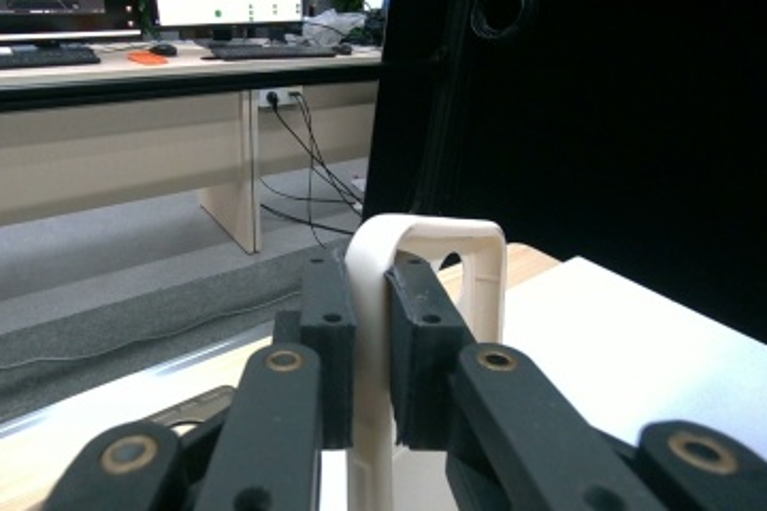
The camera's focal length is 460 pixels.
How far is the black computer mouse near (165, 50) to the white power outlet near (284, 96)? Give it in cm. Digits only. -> 42.2
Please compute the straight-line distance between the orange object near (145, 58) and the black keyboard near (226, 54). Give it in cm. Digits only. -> 26.9
